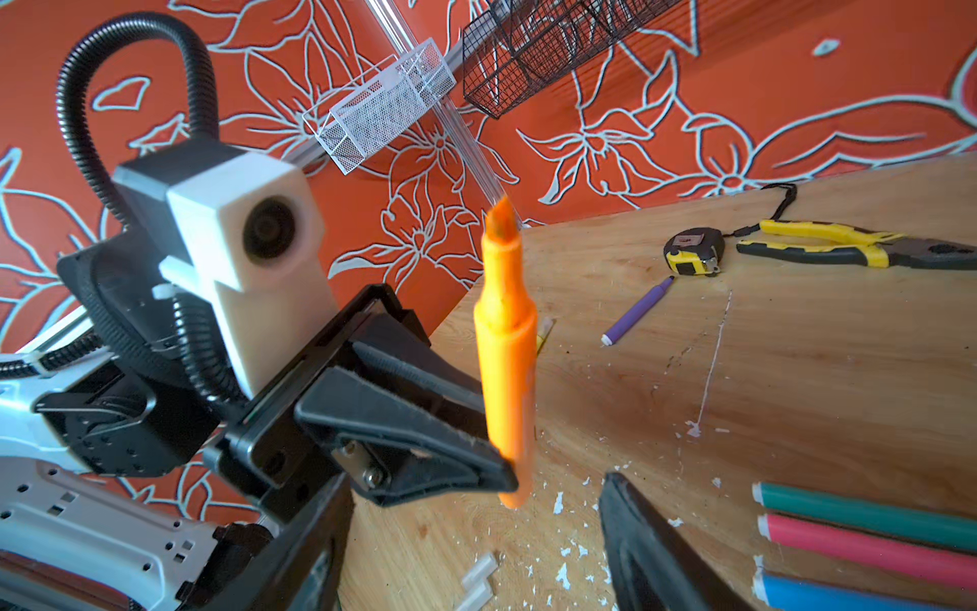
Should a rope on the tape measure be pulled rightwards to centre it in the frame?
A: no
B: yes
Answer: A: no
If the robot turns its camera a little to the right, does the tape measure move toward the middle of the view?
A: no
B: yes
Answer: B: yes
